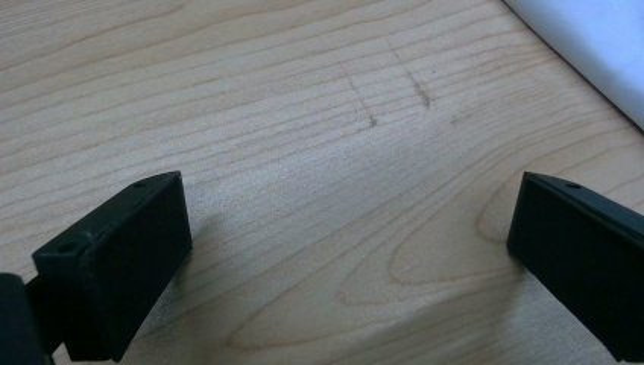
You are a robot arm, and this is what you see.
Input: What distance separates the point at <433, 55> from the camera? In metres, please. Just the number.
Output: 0.125
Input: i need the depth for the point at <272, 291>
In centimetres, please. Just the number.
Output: 9.1
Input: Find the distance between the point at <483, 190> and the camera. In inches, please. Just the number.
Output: 4.0
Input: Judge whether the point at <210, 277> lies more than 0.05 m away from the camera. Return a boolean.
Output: true
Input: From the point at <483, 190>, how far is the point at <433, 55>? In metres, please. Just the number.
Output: 0.056
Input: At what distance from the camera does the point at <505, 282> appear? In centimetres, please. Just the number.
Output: 9.1
